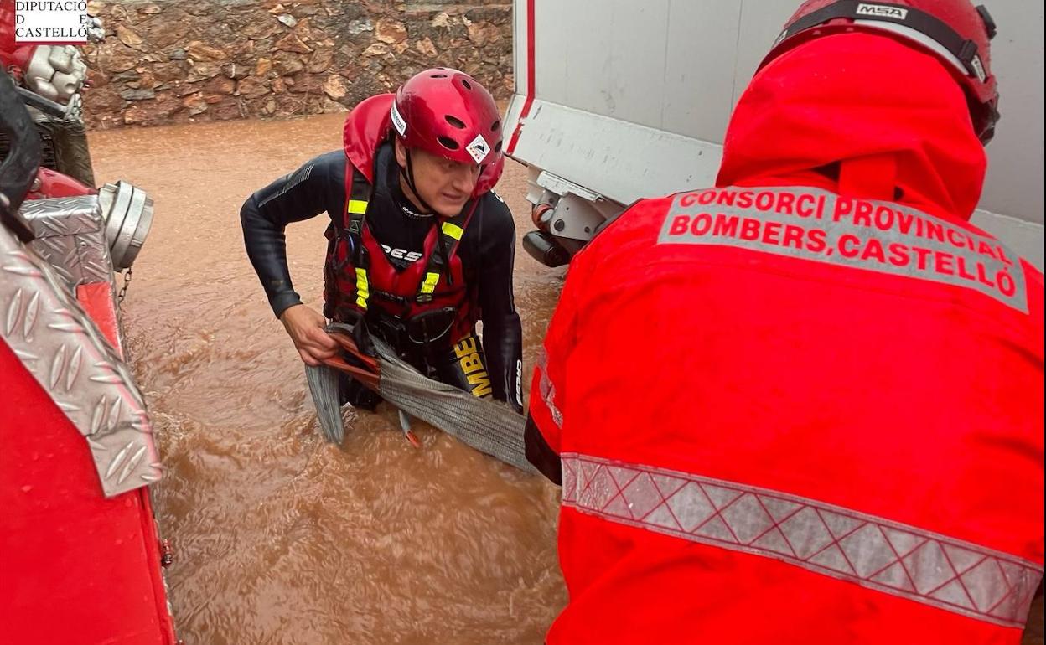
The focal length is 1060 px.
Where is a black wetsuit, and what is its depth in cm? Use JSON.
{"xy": [399, 248], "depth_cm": 217.3}
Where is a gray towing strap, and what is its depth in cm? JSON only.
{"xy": [422, 400], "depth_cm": 221.7}
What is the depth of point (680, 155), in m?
2.193
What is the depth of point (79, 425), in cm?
127.0
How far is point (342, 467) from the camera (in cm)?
223.8
